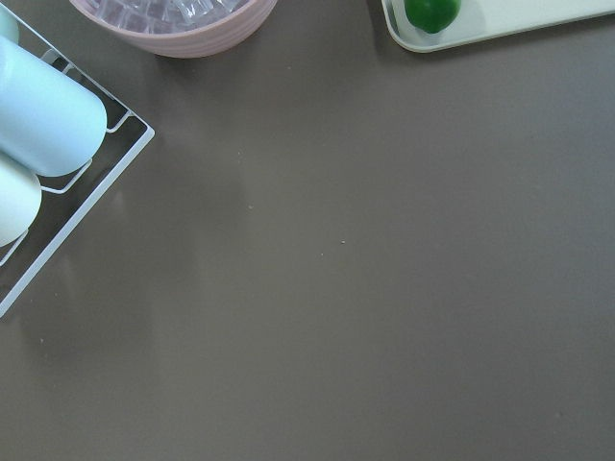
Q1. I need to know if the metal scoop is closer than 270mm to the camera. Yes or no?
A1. Not in the image.

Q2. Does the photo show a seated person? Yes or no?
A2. No.

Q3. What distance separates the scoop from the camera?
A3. Can't see any scoop.

Q4. Compute the depth of the cup rack in camera coordinates.
A4. 413mm.

Q5. Tell me the distance from the camera to the pink bowl near column 184, row 23.
A5. 359mm.

